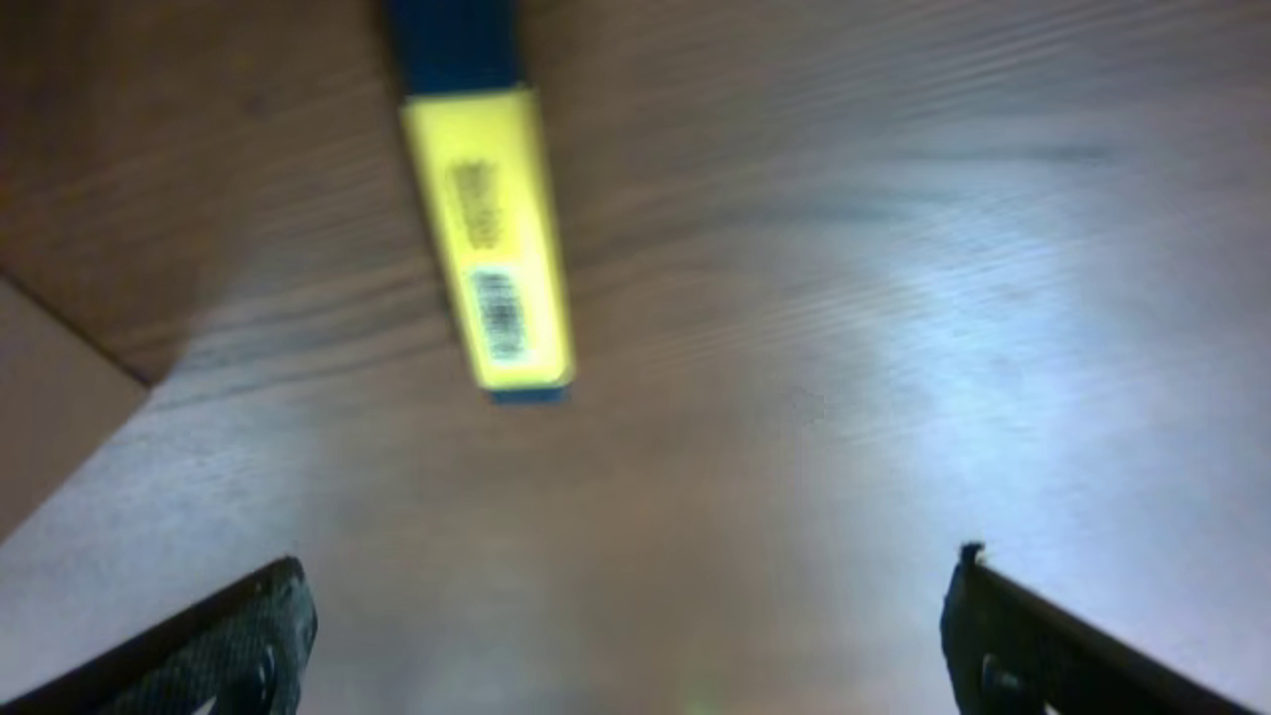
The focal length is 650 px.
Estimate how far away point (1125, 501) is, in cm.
22.3
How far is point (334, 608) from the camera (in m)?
0.26
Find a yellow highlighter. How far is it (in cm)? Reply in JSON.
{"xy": [469, 110], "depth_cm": 13.4}
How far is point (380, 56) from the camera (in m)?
0.14
